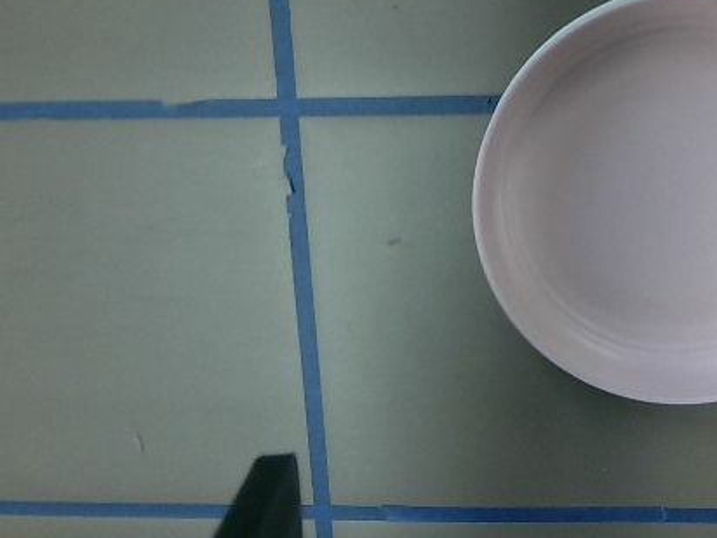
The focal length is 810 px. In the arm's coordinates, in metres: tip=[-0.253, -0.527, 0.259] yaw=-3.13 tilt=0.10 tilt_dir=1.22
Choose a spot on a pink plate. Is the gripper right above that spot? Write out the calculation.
Pink plate: pixel (691, 176)
Spot straight below the gripper: (523, 195)
Offset right in the picture ≈ 0.082 m
Offset up in the picture ≈ 0.007 m
Picture right, in the arm's axes = (cos(yaw), sin(yaw)) = (cos(-3.13), sin(-3.13)) = (-1.000, -0.012)
Picture up, in the arm's axes = (-sin(yaw), cos(yaw)) = (0.012, -1.000)
Move = offset right × picture right + offset up × picture up = 0.082 × (-1.000, -0.012) + 0.007 × (0.012, -1.000) = (-0.082, -0.008) m
Goal = tip + move = (-0.253, -0.527) + (-0.082, -0.008) = (-0.335, -0.535) m
Length of the move = √((-0.082)² + (-0.008)²) = 0.082 m
Lined up (within 0.02 m)? 0.082 ≥ 0.02, so no
